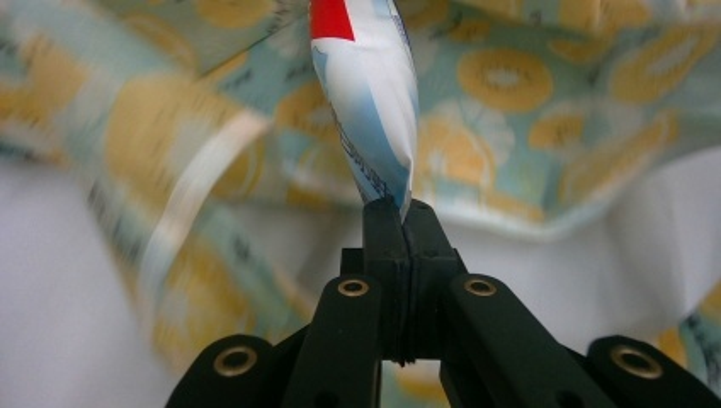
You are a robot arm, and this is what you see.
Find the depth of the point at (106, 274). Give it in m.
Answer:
0.144 m
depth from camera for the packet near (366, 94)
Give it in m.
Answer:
0.095 m
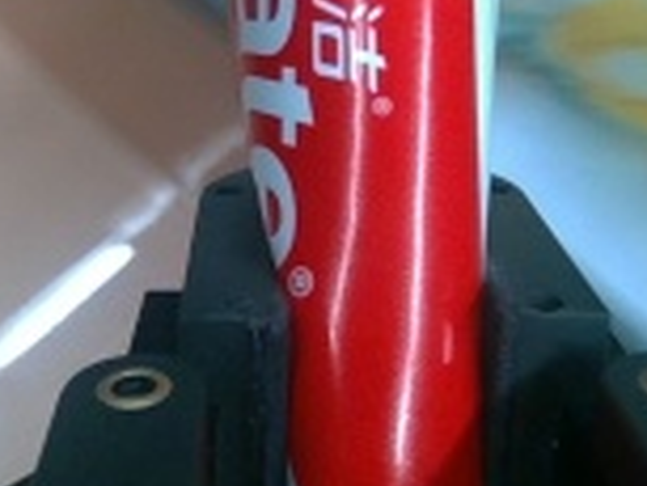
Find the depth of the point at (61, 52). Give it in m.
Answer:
0.245 m
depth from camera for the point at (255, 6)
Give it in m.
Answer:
0.080 m
